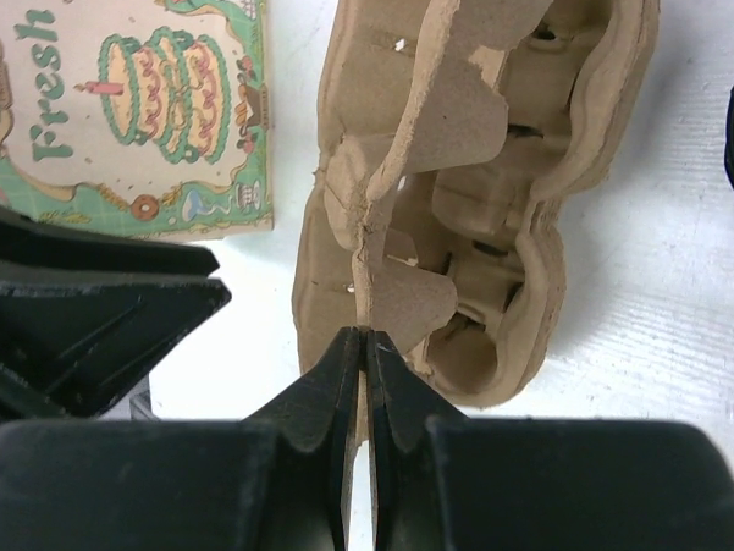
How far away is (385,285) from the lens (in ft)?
0.524

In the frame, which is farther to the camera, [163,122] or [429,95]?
[163,122]

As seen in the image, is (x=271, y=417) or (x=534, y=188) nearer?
(x=271, y=417)

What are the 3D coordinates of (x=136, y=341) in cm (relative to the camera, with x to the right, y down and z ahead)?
(-9.7, 2.8, 20.2)

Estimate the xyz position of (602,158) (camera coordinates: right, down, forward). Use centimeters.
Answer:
(9.5, -4.7, 19.3)

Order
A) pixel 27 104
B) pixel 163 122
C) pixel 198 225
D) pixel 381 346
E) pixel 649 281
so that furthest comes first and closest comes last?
pixel 198 225 → pixel 163 122 → pixel 27 104 → pixel 649 281 → pixel 381 346

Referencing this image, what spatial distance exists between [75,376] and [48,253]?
5.7cm

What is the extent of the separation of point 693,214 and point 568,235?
0.191 feet

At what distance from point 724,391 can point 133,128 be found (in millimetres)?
375

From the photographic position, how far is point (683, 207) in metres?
0.222

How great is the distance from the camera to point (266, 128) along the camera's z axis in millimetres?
411

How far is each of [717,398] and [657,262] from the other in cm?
7.0

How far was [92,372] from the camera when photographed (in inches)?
7.70

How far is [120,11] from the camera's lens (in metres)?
0.307

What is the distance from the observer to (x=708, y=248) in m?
0.218

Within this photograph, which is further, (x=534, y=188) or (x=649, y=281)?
(x=649, y=281)

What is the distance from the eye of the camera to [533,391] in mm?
289

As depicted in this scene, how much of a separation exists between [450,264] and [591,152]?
110 mm

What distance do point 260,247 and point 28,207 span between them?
196mm

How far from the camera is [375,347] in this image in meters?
0.125

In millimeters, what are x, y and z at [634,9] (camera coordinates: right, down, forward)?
(98, -98, 175)

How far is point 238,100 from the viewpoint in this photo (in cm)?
37.9

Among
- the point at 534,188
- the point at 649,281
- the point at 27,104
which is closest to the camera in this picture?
the point at 534,188
